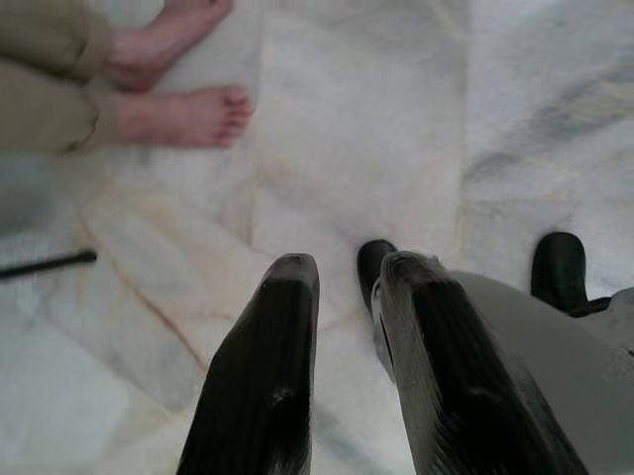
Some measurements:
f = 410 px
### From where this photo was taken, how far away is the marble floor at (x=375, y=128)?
roughly 648 mm

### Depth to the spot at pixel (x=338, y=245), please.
roughly 658 mm

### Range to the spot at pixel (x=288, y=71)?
roughly 666 mm

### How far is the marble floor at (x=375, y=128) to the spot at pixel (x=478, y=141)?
roughly 162 mm

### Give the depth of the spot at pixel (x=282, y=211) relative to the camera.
roughly 668 mm

